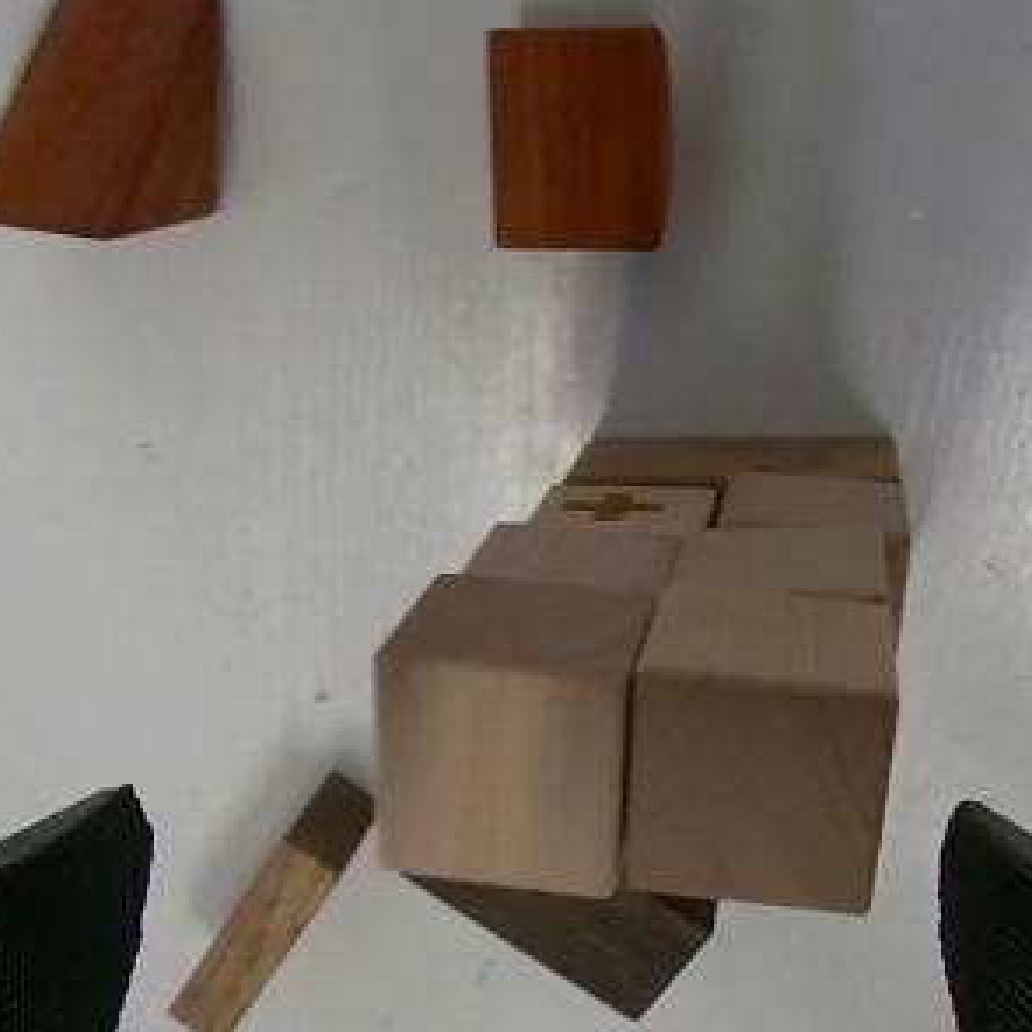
> which of the reddish-brown block at (578, 138) and the tower does the camera see from farther away
the reddish-brown block
> Judging by the image, how wide do you think the reddish-brown block at (578, 138) is?
3.1 cm
> I'm wondering how far the dark brown block at (589, 942) is from the reddish-brown block at (578, 138).
15.6 cm
> What's the 3D distance the reddish-brown wedge at (99, 103) to the tower at (641, 722)?
16.0 cm
> depth of the reddish-brown wedge
23.9 cm
